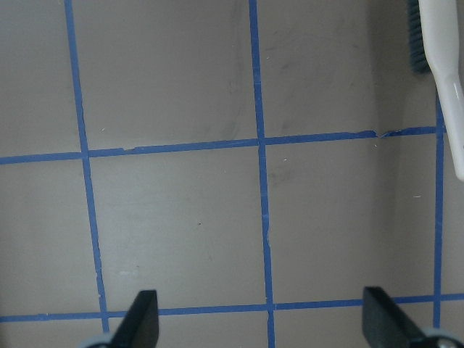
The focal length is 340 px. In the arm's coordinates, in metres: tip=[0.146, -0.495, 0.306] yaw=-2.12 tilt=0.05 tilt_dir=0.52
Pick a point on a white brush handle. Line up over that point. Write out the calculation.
White brush handle: at (438, 14)
Spot straight below the gripper: (252, 200)
Offset right in the picture: about 0.212 m
Offset up in the picture: about 0.220 m
Picture right, in the arm's axes = (cos(yaw), sin(yaw)) = (cos(-2.12), sin(-2.12)) = (-0.522, -0.853)
Picture up, in the arm's axes = (-sin(yaw), cos(yaw)) = (0.853, -0.522)
Move = offset right * picture right + offset up * picture up = 0.212 * (-0.522, -0.853) + 0.220 * (0.853, -0.522) = (0.077, -0.296) m
Target = tip + move = (0.146, -0.495) + (0.077, -0.296) = (0.223, -0.791) m
Distance to move = sqrt(0.077^2 + (-0.296)^2) = 0.306 m
Lined up before the move (within 0.02 m)? 0.306 >= 0.02, so no
